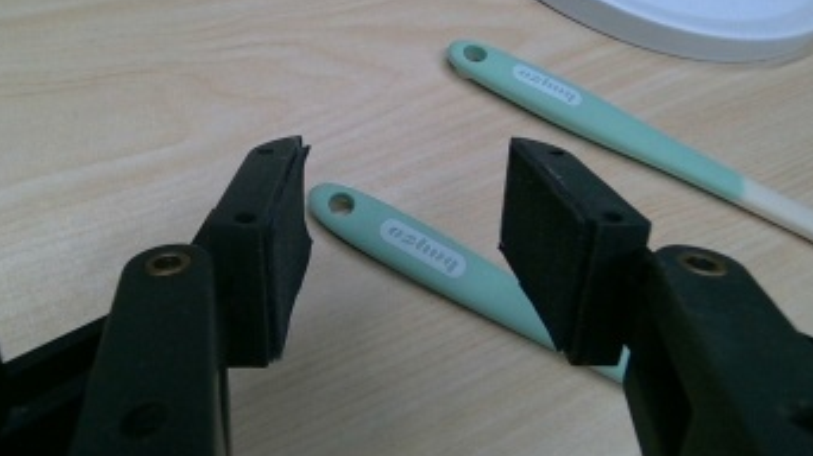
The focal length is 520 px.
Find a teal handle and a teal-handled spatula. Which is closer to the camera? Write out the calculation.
Teal handle: pixel (431, 257), depth ~ 13.6 cm
Teal-handled spatula: pixel (552, 98), depth ~ 17.0 cm
Comparison: 13.6 < 17.0
Answer: teal handle
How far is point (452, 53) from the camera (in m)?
0.17
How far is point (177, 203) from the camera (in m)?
0.14
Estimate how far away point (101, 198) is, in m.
0.14
